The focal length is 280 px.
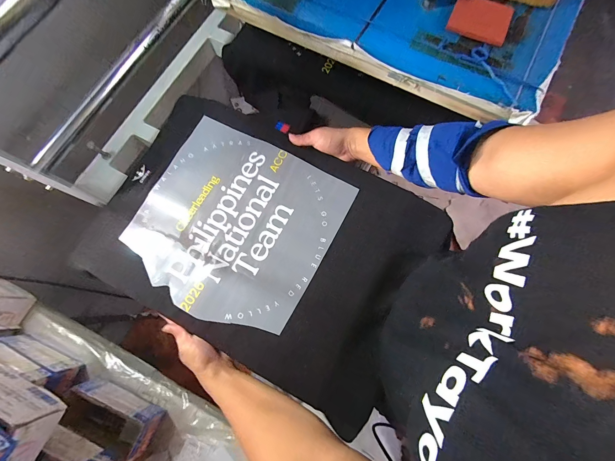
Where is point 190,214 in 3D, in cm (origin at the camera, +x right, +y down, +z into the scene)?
(-22.3, -3.1, 52.7)

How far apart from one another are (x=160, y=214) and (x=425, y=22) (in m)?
0.585

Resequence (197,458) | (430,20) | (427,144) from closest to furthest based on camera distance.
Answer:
(427,144) < (430,20) < (197,458)

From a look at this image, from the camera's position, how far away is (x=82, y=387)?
523 millimetres

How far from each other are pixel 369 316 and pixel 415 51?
460mm

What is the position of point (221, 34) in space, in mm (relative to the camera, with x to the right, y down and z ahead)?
(-251, -572, 809)

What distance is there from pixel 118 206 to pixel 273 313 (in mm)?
369

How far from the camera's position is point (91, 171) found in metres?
0.700

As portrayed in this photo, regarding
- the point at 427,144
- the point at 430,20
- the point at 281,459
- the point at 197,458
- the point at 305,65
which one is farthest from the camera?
the point at 305,65

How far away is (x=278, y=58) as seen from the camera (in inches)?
25.86

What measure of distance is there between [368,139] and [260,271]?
30.3cm

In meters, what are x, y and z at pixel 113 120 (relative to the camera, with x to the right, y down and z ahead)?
(-0.486, -0.275, 0.693)

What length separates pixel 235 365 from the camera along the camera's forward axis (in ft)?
1.527

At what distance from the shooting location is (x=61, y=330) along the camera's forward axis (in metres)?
0.616

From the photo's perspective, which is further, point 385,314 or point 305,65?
point 305,65

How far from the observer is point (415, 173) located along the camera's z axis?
0.436 m

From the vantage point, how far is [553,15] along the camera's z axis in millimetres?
469

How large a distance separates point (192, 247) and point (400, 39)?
51.5 centimetres

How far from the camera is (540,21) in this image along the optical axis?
0.471 m

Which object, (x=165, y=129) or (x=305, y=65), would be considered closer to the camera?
(x=165, y=129)

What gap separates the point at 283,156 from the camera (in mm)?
555

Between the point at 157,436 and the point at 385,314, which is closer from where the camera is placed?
the point at 385,314

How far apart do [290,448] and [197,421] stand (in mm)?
344
